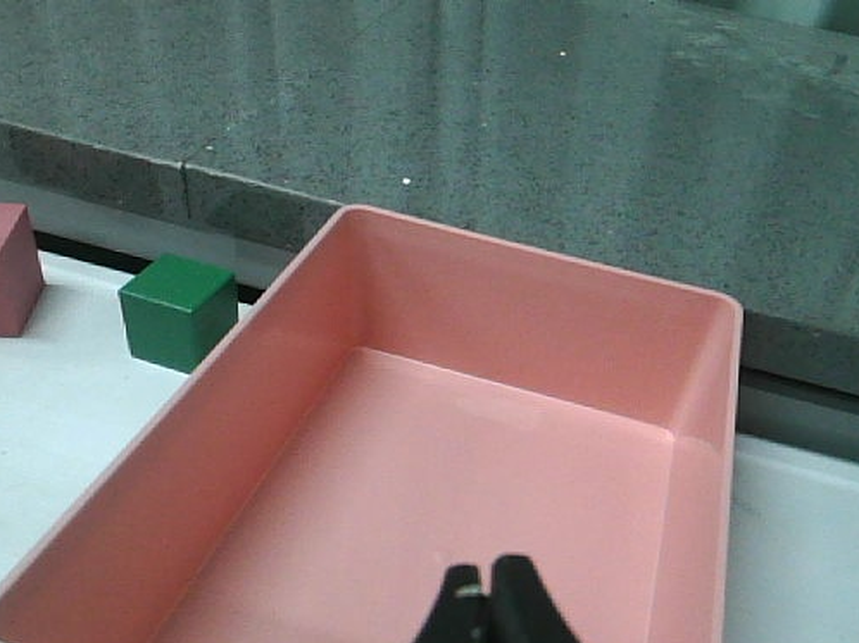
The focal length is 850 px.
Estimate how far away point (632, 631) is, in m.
0.417
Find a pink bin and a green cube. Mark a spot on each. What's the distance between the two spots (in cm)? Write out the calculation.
Pink bin: pixel (435, 397), depth ≈ 53.0 cm
Green cube: pixel (178, 305), depth ≈ 50.0 cm
Gap in the image plane ≈ 15.8 cm
Depth gap = 53.0 − 50.0 = 3.0 cm
Distance = √(gap in the image plane² + depth gap²) = √(15.8² + 3.0²) = 16.1 cm
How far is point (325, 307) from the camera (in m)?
0.493
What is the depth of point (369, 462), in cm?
47.9
